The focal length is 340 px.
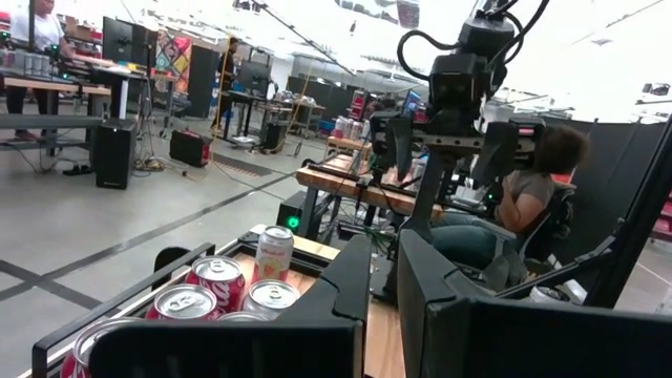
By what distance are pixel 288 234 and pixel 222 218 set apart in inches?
105.73

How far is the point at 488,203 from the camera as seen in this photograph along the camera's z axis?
1.906 meters

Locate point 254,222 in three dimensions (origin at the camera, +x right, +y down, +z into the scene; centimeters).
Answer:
(-79.6, 28.9, 324.6)

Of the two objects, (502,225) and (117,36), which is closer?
(502,225)

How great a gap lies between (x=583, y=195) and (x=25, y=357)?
4.437 meters

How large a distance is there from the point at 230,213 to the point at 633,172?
3.696 meters

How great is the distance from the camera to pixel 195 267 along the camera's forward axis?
0.370m

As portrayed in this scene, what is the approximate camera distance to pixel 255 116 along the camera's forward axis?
19.908ft

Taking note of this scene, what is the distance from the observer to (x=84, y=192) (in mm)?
3033

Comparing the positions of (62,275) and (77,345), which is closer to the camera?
(77,345)

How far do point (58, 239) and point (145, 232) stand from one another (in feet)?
1.716

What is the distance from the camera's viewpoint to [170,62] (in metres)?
5.164

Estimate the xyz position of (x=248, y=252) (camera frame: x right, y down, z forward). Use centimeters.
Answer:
(-20.7, 14.0, 78.4)

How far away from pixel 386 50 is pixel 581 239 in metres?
3.594

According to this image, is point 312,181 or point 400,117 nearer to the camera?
point 400,117

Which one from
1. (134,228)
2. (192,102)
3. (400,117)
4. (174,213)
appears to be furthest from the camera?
(192,102)

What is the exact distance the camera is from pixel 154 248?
2.399 m

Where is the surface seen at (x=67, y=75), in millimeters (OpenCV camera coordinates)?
(-2706, -1168, 3364)

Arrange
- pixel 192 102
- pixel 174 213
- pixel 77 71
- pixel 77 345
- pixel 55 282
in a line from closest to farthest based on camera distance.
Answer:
pixel 77 345 < pixel 55 282 < pixel 174 213 < pixel 77 71 < pixel 192 102

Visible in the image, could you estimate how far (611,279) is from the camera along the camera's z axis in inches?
24.37

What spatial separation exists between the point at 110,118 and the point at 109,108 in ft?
0.797

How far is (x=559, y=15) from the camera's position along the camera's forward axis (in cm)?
404.2

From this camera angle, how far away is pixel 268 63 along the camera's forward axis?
5.423 metres
